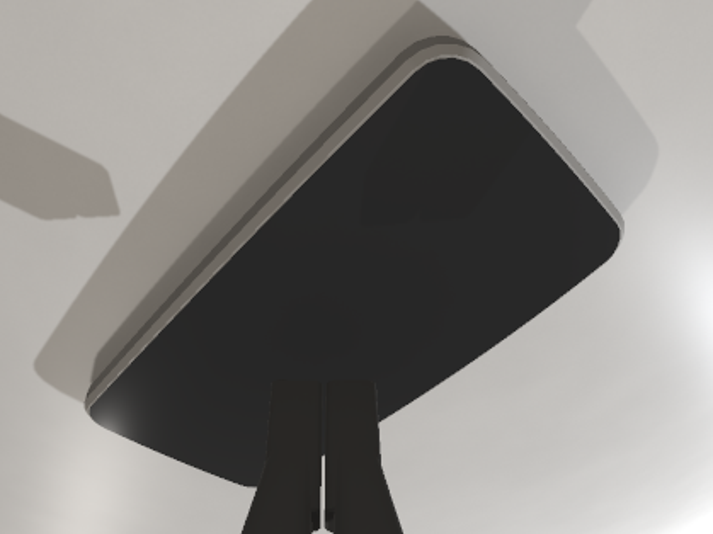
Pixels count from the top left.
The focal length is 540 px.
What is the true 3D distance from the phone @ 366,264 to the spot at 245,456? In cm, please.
8.3
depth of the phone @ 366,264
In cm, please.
11.1
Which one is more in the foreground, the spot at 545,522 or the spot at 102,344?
spot at 102,344
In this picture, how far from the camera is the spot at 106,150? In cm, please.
9.8
